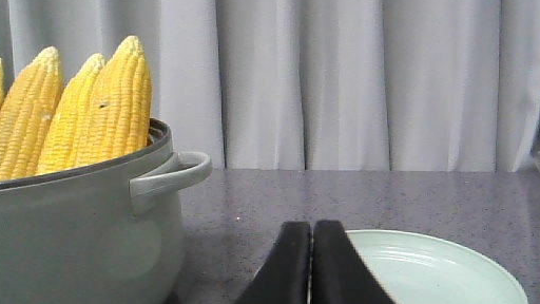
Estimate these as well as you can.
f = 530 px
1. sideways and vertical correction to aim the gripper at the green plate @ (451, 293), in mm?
Right by 107 mm, then down by 189 mm.
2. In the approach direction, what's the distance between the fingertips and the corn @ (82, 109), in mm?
About 305 mm.
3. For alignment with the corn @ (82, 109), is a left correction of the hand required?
Yes.
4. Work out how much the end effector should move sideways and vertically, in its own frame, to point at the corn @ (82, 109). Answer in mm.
Left by 183 mm, then down by 68 mm.
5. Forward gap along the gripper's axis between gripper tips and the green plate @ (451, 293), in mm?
About 226 mm.
